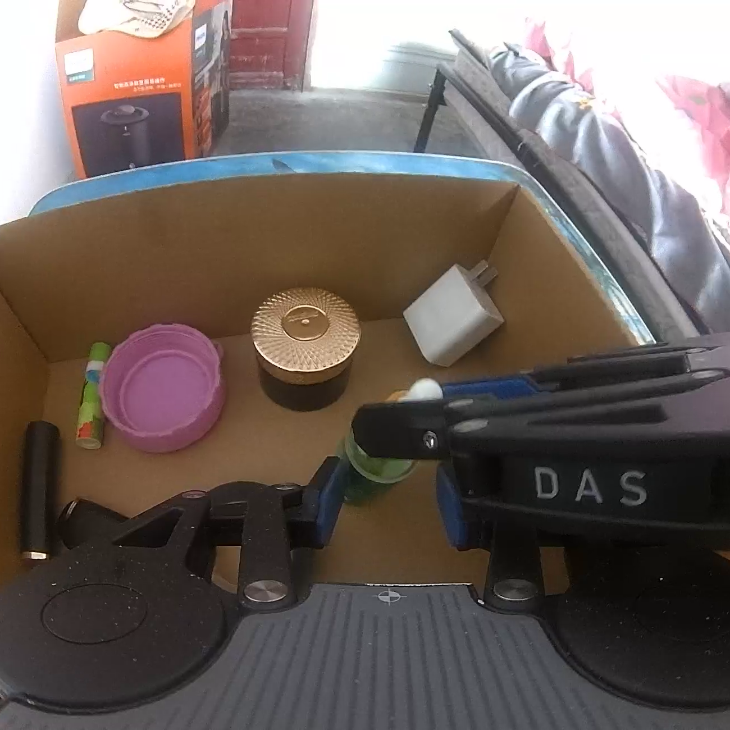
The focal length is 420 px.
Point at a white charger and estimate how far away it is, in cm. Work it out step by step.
Position in the image: (452, 320)
Endpoints: (434, 282), (482, 340)
Apparent span = √((482 − 434)² + (340 − 282)²) = 75 px
Physical span ≈ 4.7 cm
Distance from the camera = focal length × physical span / apparent span = 420 × 4.7 / 75 = 26.3 cm
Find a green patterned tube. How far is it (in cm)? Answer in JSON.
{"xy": [91, 396], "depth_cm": 19.7}
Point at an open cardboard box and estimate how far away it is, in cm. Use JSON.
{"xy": [177, 264], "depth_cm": 19.4}
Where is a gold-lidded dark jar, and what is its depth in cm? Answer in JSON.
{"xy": [306, 351], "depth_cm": 20.7}
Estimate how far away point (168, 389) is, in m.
0.21
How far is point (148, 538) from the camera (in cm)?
7.7
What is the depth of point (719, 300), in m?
0.34
